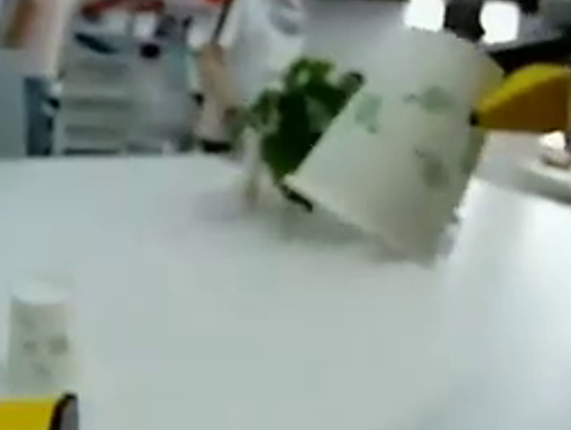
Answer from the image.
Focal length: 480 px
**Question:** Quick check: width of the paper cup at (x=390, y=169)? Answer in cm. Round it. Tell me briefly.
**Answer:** The width of the paper cup at (x=390, y=169) is 6 cm.

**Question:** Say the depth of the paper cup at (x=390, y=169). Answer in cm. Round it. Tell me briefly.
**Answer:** The z-distance from the camera to the paper cup at (x=390, y=169) is 17 cm.

